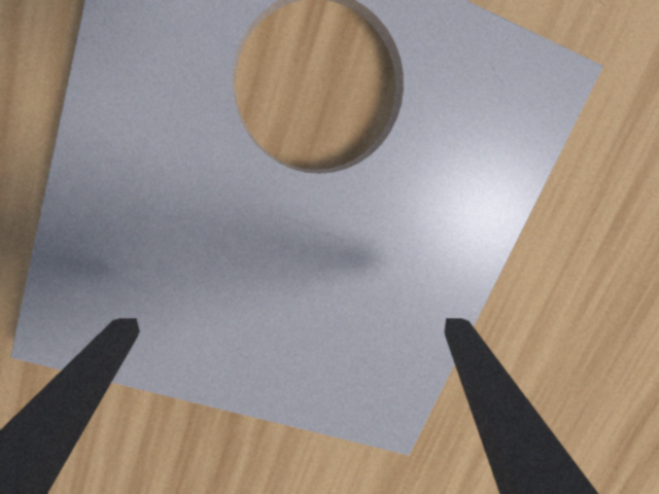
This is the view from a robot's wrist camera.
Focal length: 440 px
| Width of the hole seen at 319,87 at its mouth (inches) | 2 |
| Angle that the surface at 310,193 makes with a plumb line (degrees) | 90 |
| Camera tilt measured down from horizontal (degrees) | 72 |
